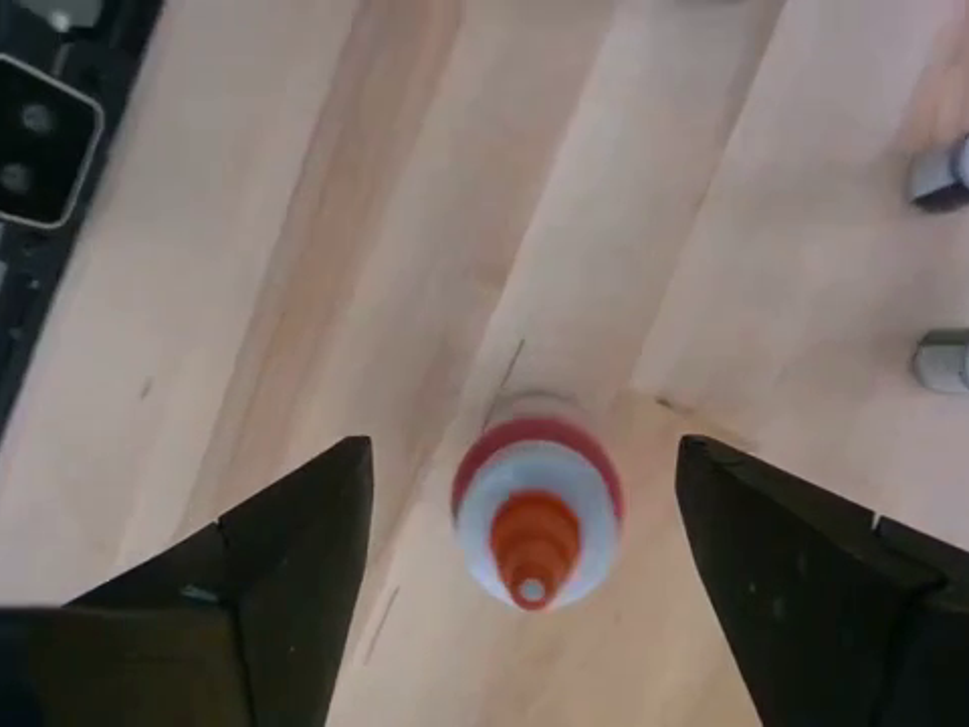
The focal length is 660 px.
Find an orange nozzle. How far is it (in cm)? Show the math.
Pixel: (535, 524)
Endpoints: (534, 493), (534, 608)
Size in pixels = 608 - 493 = 115 px
Real size ≈ 1.8 cm
Distance = focal length · real size / size in pixels = 660 · 1.8 / 115 = 10.3 cm
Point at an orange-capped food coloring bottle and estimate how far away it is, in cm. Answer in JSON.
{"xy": [535, 481], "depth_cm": 11.0}
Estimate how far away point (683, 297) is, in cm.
20.0
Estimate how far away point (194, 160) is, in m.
0.22
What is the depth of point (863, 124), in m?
0.19
